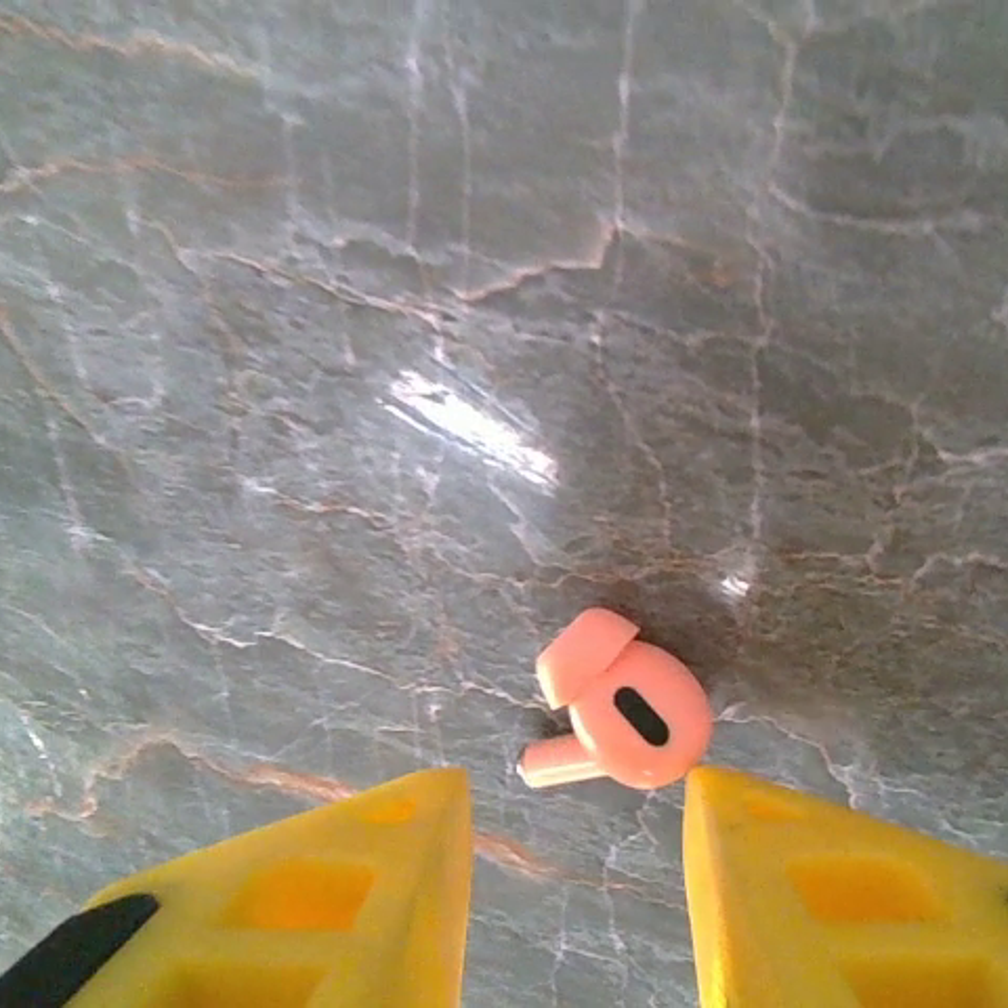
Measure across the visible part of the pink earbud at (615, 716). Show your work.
True span ~ 1.9 cm
Edges: (614, 777), (617, 615)
Apparent span = sqrt((617 - 614)**2 + (777 - 615)**2) = 162 px
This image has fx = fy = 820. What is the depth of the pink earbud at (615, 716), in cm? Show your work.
Depth = focal length * true span / apparent span = 820 * 1.9 / 162 = 9.6 cm
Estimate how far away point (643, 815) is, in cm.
11.6
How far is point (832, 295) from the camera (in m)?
0.08
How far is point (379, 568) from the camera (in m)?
0.11
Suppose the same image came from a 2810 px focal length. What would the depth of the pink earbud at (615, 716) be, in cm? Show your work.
Depth = focal length * true span / apparent span = 2810 * 1.9 / 162 = 33.0 cm
